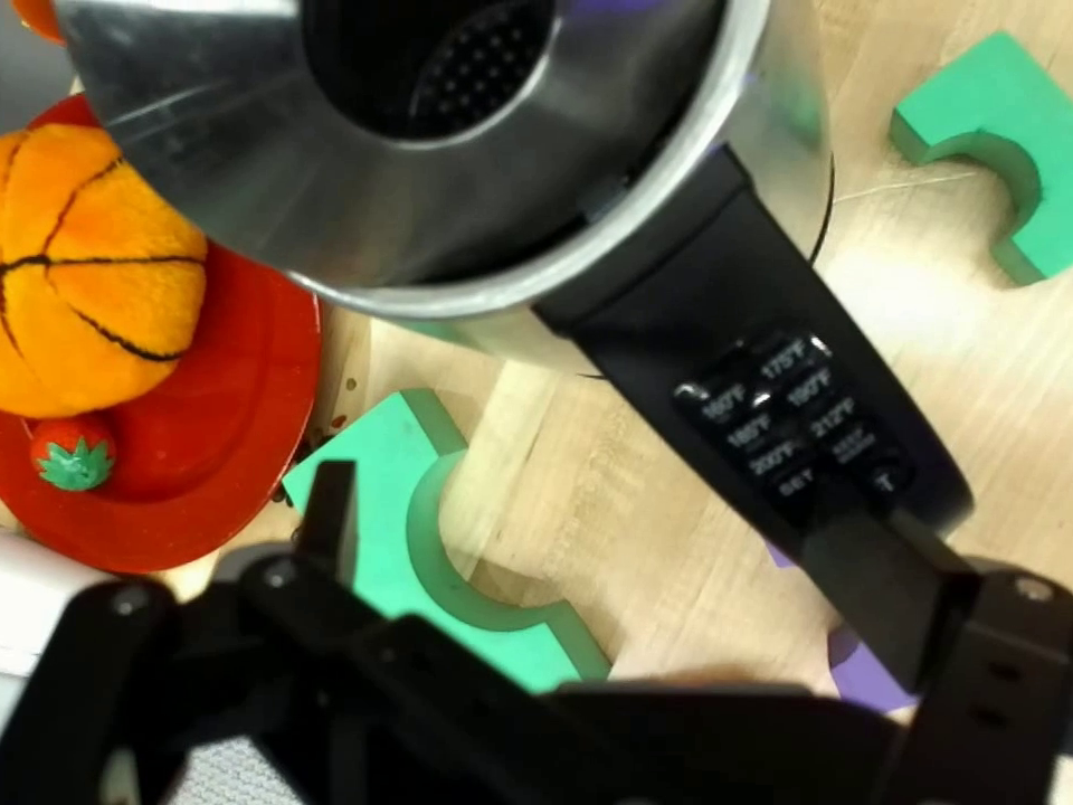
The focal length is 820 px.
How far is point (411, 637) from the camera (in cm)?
9.3
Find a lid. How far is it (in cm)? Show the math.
Pixel: (386, 141)
Opposite edges: (119, 144), (657, 144)
Span in the image = 657 - 119 = 538 px
Physical span: about 8.9 cm
Depth = focal length * physical span / span in the image = 820 * 8.9 / 538 = 13.6 cm
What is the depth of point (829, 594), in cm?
15.2
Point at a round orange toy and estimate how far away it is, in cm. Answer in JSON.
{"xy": [58, 258], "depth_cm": 35.4}
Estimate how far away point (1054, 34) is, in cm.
29.0
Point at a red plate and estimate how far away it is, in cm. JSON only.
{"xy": [207, 434], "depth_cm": 43.5}
